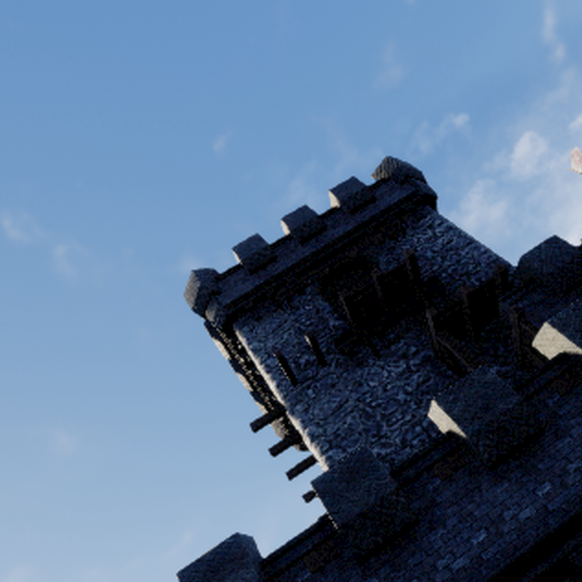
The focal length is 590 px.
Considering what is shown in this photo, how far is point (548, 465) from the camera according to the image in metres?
10.3

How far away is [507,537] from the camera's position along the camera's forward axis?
31.8ft

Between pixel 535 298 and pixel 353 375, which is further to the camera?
pixel 353 375

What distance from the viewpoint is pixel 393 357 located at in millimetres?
19997

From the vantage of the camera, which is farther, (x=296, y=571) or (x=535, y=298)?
(x=535, y=298)

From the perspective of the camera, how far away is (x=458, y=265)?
22.1 meters

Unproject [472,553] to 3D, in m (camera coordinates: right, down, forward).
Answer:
(3.23, 4.64, 9.71)

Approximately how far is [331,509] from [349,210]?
16810 mm

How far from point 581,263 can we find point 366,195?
1114 cm

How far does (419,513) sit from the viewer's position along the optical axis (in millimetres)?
10579

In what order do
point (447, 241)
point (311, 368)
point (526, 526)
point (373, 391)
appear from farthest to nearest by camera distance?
point (447, 241), point (311, 368), point (373, 391), point (526, 526)

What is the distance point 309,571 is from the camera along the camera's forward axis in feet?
34.6

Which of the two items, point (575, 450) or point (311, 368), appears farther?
point (311, 368)

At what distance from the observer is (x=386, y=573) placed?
10004mm

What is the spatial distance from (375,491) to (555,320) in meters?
5.29

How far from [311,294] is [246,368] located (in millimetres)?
4792

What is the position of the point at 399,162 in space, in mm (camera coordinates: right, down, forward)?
(4995, -5649, 26502)

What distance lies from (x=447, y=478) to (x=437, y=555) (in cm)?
149

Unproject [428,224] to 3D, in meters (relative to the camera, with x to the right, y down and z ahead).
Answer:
(5.86, -2.68, 24.34)

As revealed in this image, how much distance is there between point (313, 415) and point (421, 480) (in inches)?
338

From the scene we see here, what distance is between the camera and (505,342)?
1876 cm

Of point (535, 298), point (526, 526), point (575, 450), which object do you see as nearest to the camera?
point (526, 526)

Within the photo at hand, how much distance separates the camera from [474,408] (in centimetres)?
1116
